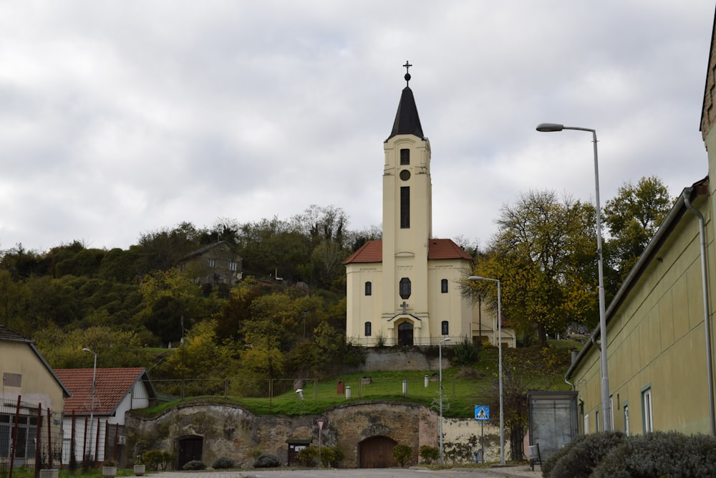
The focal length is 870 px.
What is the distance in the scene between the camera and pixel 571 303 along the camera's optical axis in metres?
57.3

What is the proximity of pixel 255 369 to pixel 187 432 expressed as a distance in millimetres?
15454

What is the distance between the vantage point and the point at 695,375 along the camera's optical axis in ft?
51.5

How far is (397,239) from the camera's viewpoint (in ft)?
256

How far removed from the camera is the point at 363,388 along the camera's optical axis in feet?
187

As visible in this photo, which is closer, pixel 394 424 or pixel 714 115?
pixel 714 115

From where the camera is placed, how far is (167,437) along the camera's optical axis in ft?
168

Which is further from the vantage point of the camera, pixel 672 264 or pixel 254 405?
pixel 254 405

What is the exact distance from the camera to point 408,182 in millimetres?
78188

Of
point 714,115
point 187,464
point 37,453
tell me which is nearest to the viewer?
point 714,115

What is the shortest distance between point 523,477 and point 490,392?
1979 centimetres

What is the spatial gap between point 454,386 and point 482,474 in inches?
962

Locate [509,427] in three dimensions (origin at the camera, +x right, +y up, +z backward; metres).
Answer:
(7.58, -9.43, -43.31)

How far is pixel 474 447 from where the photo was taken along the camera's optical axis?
46656 millimetres

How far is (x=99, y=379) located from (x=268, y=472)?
865 inches

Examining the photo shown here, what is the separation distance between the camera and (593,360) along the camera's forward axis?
33219 millimetres

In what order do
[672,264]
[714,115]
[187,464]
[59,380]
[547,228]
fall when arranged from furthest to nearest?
[547,228] → [187,464] → [59,380] → [672,264] → [714,115]

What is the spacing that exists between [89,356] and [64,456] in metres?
29.1

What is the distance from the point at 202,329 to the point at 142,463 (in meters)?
28.6

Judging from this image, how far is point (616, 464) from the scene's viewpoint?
40.4 ft

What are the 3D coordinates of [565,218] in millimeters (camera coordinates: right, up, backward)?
(14546, 1402, -60500)

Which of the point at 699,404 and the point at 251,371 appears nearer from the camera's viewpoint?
the point at 699,404

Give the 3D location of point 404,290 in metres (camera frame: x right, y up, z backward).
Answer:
(4.19, -4.60, -77.25)
